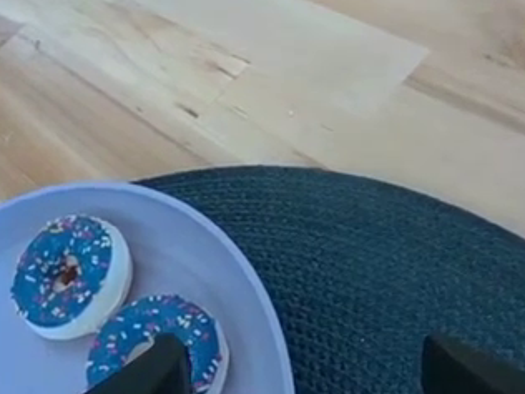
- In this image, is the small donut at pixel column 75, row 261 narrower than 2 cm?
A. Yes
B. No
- B
